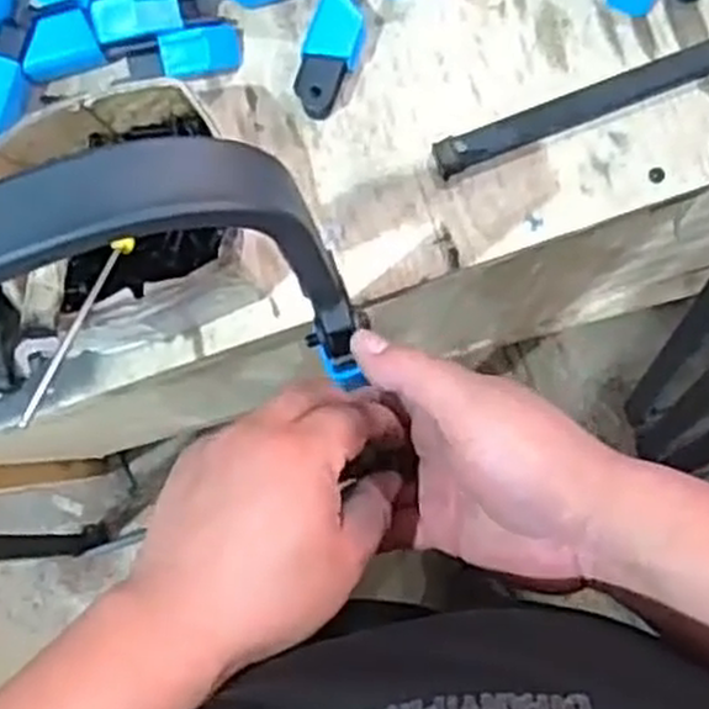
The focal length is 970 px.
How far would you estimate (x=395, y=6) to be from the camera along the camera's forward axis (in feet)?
2.182

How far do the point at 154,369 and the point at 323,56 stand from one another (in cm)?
23.8

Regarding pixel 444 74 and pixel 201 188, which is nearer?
pixel 201 188

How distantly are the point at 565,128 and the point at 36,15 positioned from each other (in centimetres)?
36.8

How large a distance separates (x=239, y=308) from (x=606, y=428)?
860mm

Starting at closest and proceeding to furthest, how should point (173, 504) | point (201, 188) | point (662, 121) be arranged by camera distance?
point (201, 188) < point (173, 504) < point (662, 121)

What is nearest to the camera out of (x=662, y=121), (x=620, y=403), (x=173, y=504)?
(x=173, y=504)

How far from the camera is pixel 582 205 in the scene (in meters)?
0.639

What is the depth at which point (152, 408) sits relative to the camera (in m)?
0.922

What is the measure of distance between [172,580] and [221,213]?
0.145 metres

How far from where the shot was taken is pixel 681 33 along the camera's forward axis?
65.3 centimetres

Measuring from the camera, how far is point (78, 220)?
337 mm

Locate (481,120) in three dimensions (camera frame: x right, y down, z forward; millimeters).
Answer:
(86, -159, 651)

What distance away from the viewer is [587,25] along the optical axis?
2.157 feet

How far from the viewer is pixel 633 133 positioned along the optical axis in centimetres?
64.2

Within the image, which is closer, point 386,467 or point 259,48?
point 386,467

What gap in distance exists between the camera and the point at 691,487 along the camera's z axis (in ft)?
1.274

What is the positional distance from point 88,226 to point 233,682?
0.621ft

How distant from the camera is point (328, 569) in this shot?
0.401 meters

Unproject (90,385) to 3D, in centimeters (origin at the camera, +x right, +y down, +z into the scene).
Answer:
(-17.6, 2.0, 64.0)

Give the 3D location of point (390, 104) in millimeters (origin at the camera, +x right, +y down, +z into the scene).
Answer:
(24, -171, 655)

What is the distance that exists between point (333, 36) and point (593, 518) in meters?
0.392

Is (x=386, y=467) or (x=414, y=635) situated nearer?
(x=414, y=635)
